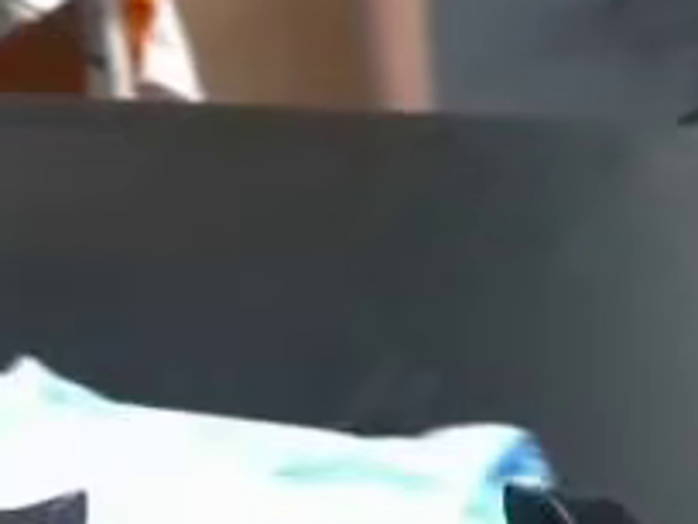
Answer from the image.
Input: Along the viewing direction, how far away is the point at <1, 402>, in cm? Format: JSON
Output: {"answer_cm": 39.9}
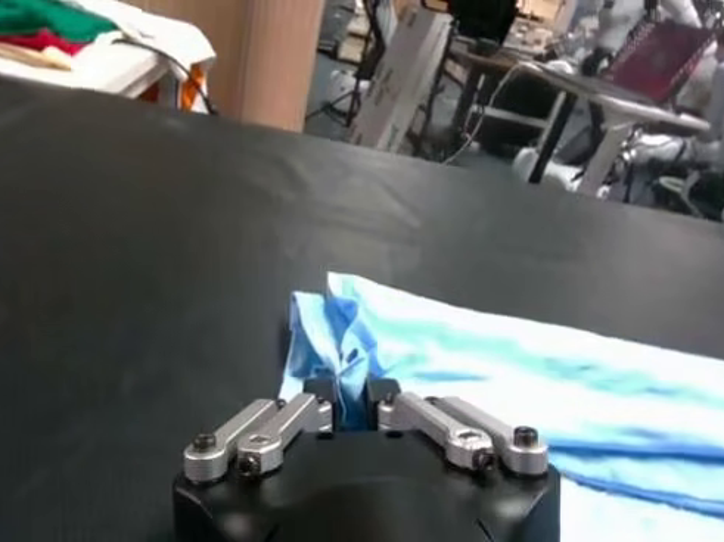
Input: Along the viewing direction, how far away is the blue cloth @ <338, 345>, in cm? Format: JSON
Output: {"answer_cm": 25.4}
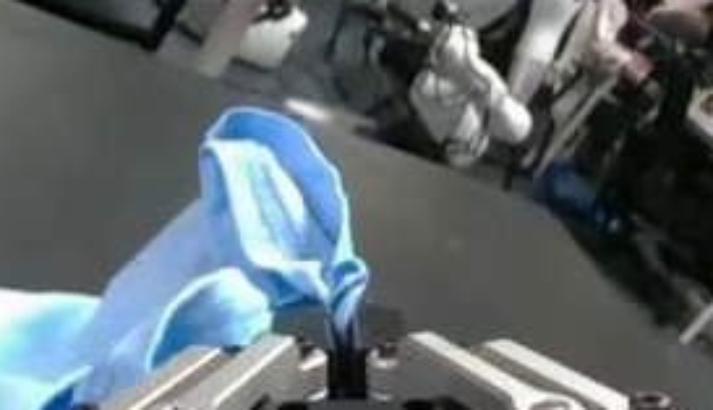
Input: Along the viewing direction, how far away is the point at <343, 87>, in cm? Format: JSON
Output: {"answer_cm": 360.9}
